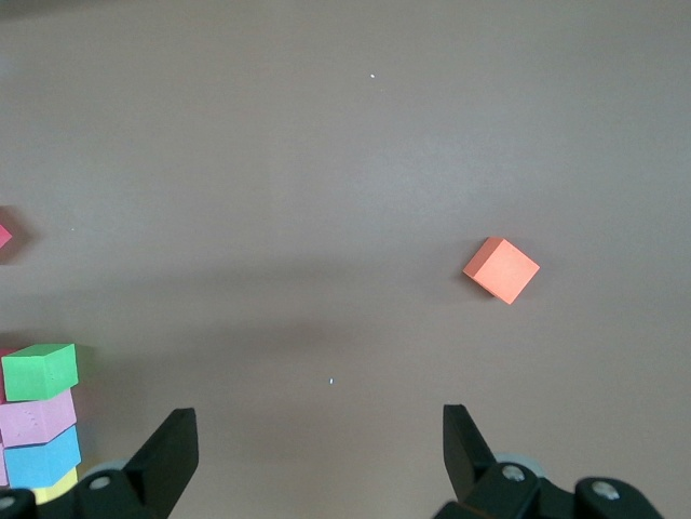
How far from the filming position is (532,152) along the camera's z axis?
1.860 feet

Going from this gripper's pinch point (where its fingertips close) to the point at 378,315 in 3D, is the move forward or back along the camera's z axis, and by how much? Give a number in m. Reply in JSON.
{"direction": "forward", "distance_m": 0.432}

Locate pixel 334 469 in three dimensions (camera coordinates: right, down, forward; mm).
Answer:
(-21, 311, 621)

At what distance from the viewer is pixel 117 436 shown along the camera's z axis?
0.627 m

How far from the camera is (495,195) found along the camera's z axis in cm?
57.4

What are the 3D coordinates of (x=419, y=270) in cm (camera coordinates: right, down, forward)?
(10.0, 1.4, 58.8)

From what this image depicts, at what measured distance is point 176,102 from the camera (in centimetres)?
57.4

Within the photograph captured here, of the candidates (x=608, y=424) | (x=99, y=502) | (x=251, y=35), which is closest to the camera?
(x=99, y=502)

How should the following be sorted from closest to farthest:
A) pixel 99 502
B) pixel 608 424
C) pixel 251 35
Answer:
1. pixel 99 502
2. pixel 251 35
3. pixel 608 424

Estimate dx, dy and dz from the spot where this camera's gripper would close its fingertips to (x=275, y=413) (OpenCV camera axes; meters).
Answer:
(-0.096, 0.165, 0.451)

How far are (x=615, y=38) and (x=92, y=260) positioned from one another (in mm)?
784

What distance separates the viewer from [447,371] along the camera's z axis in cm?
60.1

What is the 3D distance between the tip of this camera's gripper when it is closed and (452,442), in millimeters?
52

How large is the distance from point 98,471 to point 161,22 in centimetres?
62.6

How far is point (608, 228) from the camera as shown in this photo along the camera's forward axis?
1.879ft

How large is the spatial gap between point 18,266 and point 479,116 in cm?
69.3

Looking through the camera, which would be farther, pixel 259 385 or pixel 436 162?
pixel 259 385

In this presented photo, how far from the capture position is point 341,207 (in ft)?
1.910

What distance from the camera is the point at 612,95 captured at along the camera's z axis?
0.555 m

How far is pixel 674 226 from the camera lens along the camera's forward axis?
569mm

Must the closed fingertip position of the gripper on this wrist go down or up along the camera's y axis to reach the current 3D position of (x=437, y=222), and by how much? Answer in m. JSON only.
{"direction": "up", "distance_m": 0.114}

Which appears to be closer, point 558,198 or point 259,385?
point 558,198

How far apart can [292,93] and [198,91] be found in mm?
130

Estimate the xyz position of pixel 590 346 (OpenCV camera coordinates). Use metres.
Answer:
(0.344, 0.121, 0.590)

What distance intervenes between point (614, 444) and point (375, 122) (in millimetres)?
577

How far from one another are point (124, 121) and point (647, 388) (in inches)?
32.75

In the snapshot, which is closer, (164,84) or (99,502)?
(99,502)
